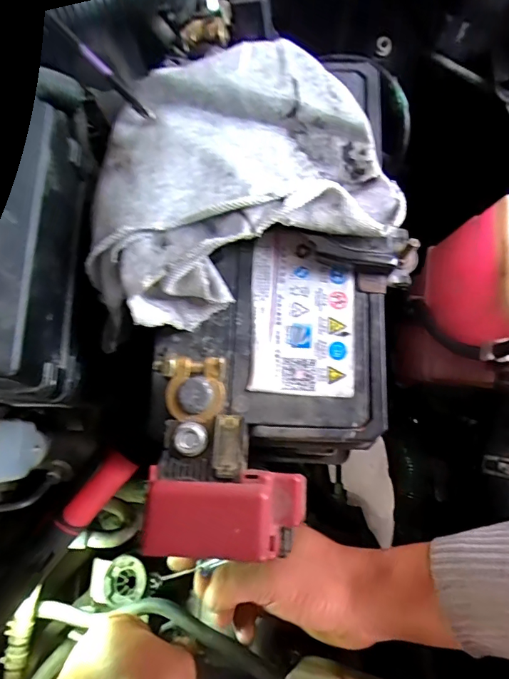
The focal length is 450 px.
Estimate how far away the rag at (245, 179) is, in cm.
24.0
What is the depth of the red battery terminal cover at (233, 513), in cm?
18.7
